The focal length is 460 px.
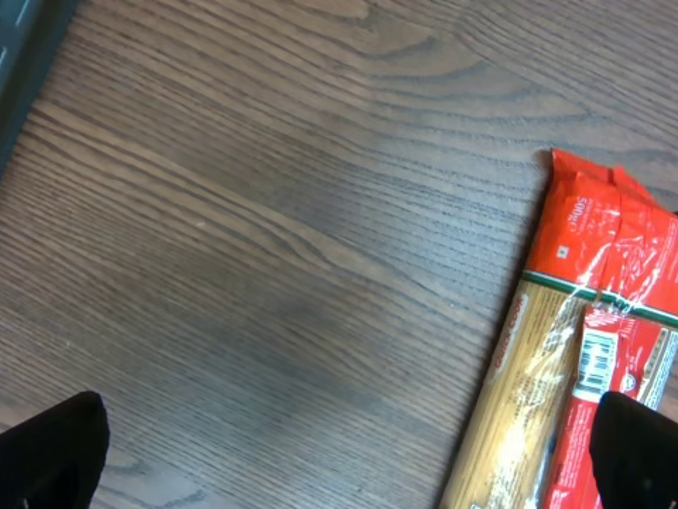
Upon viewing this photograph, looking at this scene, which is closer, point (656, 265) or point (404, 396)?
point (656, 265)

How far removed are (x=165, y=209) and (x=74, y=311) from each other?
0.255ft

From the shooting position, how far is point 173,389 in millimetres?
257

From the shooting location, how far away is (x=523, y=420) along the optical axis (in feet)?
0.73

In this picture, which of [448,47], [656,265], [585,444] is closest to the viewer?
[585,444]

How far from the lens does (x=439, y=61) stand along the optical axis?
247mm

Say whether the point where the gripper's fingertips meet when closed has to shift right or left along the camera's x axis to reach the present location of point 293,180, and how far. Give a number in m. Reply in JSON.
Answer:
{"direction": "left", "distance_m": 0.025}

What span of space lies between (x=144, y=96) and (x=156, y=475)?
8.36 inches

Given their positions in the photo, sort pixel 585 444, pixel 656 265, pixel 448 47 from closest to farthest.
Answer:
pixel 585 444, pixel 656 265, pixel 448 47

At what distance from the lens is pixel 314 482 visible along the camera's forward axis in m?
0.26

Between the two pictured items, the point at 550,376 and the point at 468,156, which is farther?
the point at 468,156

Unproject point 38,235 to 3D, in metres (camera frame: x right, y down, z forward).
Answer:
(-0.167, -0.011, 0.255)

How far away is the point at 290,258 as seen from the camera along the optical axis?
0.830 ft

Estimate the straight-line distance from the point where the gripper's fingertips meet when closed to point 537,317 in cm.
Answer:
16.2

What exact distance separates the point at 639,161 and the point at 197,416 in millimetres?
283

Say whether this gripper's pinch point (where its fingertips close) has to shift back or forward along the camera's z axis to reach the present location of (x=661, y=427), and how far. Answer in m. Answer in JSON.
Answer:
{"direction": "back", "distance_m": 0.023}

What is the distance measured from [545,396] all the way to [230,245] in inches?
7.05

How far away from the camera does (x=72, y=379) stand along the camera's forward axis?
25.8 centimetres

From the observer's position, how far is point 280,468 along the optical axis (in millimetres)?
258

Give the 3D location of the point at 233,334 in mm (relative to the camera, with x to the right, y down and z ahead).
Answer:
(-58, 44, 255)

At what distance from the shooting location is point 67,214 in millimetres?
254

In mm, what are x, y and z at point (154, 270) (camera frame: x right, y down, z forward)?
(-102, 9, 255)

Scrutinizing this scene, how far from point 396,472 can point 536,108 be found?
21.6 cm

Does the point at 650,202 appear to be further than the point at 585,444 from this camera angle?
Yes

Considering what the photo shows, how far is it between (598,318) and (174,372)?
8.70 inches

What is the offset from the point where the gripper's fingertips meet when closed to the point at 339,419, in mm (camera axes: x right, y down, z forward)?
(0, 58, 161)

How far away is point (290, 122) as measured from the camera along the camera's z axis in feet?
0.82
